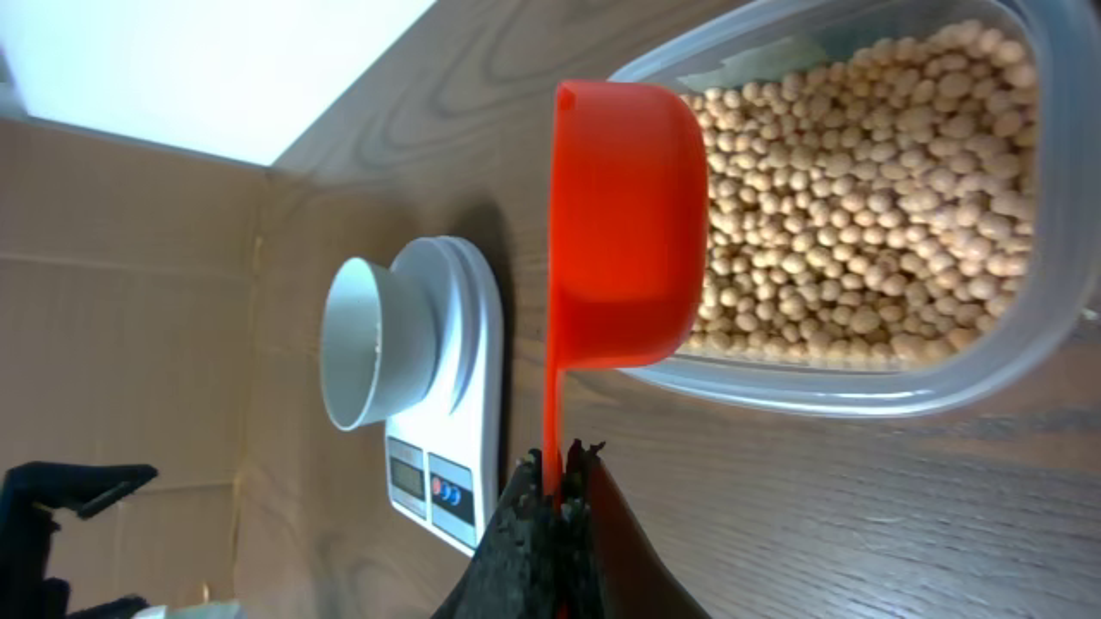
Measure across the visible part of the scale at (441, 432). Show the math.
True size ~ 21.8 cm
Edge pixels: (439, 536), (449, 237)
Size in pixels = sqrt((449 - 439)**2 + (536 - 237)**2) = 299 px
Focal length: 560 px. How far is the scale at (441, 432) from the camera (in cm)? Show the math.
Depth = focal length * true size / size in pixels = 560 * 21.8 / 299 = 40.8 cm
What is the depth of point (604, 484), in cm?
8.1
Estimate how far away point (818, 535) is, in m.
0.21
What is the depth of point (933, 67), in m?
0.15
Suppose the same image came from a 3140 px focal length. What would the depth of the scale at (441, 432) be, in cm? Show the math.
Depth = focal length * true size / size in pixels = 3140 * 21.8 / 299 = 228.9 cm
